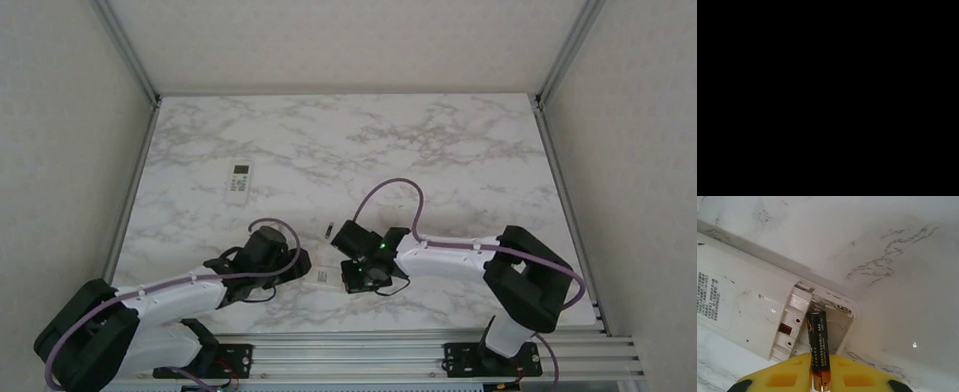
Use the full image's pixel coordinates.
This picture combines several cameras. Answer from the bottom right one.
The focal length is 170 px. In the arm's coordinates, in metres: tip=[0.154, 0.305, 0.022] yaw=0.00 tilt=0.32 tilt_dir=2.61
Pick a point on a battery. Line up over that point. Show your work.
Battery: at (819, 352)
Where the gripper would land: (820, 362)
Gap right in the image ≈ 0.001 m
Gap up in the image ≈ 0.012 m
Image right, in the arm's axes = (cos(yaw), sin(yaw)) = (cos(0.00), sin(0.00)) = (1.000, 0.000)
Image up, in the arm's axes = (-sin(yaw), cos(yaw)) = (0.000, 1.000)
Move = gap right · image right + gap up · image up = 0.001 · (1.000, 0.000) + 0.012 · (0.000, 1.000) = (0.001, 0.012) m
New position = tip + move = (0.154, 0.305) + (0.001, 0.012) = (0.155, 0.317) m
Distance to move = √(0.001² + 0.012²) = 0.012 m
Lined up already (within 0.02 m)? 0.012 < 0.02, so yes
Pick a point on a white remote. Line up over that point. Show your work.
White remote: at (741, 301)
Where the gripper would land: (820, 362)
Gap right in the image ≈ -0.041 m
Gap up in the image ≈ 0.034 m
Image right, in the arm's axes = (cos(yaw), sin(yaw)) = (cos(0.00), sin(0.00)) = (1.000, 0.000)
Image up, in the arm's axes = (-sin(yaw), cos(yaw)) = (0.000, 1.000)
Move = gap right · image right + gap up · image up = -0.041 · (1.000, 0.000) + 0.034 · (0.000, 1.000) = (-0.041, 0.034) m
New position = tip + move = (0.154, 0.305) + (-0.041, 0.034) = (0.113, 0.339) m
Distance to move = √((-0.041)² + 0.034²) = 0.053 m
Lined up already (within 0.02 m)? 0.053 ≥ 0.02, so no
